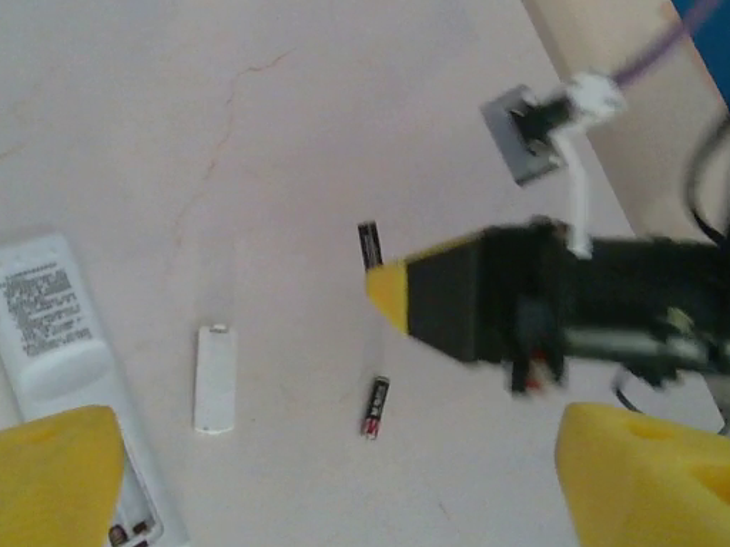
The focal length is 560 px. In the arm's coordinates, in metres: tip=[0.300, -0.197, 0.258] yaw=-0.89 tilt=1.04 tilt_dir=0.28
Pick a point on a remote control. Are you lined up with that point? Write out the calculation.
Remote control: pixel (66, 375)
Where the gripper would land if lowered straight down: (73, 481)
Gap right in the picture ≈ -0.015 m
Gap up in the picture ≈ 0.048 m
Picture right, in the arm's axes = (cos(yaw), sin(yaw)) = (cos(-0.89), sin(-0.89)) = (0.629, -0.777)
Picture up, in the arm's axes = (-sin(yaw), cos(yaw)) = (0.777, 0.629)
Move = gap right × picture right + gap up × picture up = -0.015 × (0.629, -0.777) + 0.048 × (0.777, 0.629) = (0.028, 0.042) m
Goal = tip + move = (0.300, -0.197) + (0.028, 0.042) = (0.328, -0.155) m
Distance to move = √(0.028² + 0.042²) = 0.050 m
Lined up (within 0.02 m)? 0.050 ≥ 0.02, so no
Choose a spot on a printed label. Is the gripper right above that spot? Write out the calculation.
Printed label: pixel (37, 306)
Where the gripper would land if lowered straight down: (73, 481)
Gap right in the picture ≈ -0.035 m
Gap up in the picture ≈ 0.080 m
Picture right, in the arm's axes = (cos(yaw), sin(yaw)) = (cos(-0.89), sin(-0.89)) = (0.629, -0.777)
Picture up, in the arm's axes = (-sin(yaw), cos(yaw)) = (0.777, 0.629)
Move = gap right × picture right + gap up × picture up = -0.035 × (0.629, -0.777) + 0.080 × (0.777, 0.629) = (0.040, 0.078) m
Goal = tip + move = (0.300, -0.197) + (0.040, 0.078) = (0.340, -0.119) m
Distance to move = √(0.040² + 0.078²) = 0.088 m
Lined up (within 0.02 m)? 0.088 ≥ 0.02, so no
